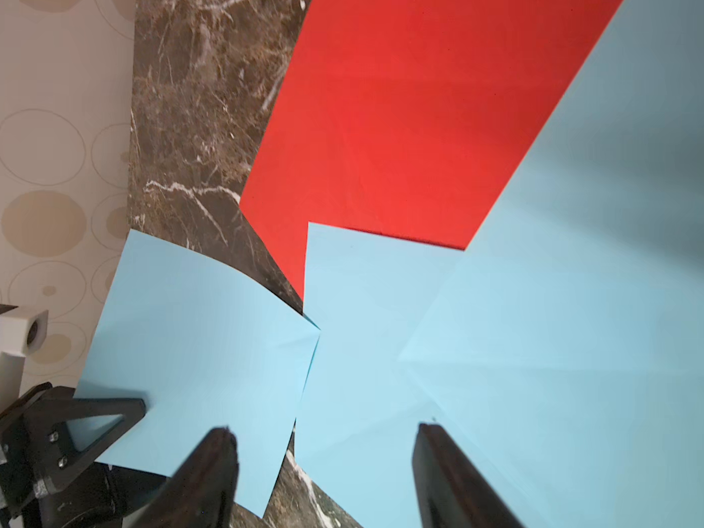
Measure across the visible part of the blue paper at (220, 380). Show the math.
True size ≈ 16.7 cm
Edge pixels: (93, 337), (297, 407)
Apparent size = √((297 - 93)² + (407 - 337)²) = 216 px
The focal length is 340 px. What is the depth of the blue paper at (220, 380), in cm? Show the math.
Depth = focal length · true size / apparent size = 340 · 16.7 / 216 = 26.3 cm
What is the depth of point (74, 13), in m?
0.472
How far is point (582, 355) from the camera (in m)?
0.142
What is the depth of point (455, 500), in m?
0.068
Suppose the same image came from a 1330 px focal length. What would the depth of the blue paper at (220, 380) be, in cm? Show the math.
Depth = focal length · true size / apparent size = 1330 · 16.7 / 216 = 102.8 cm
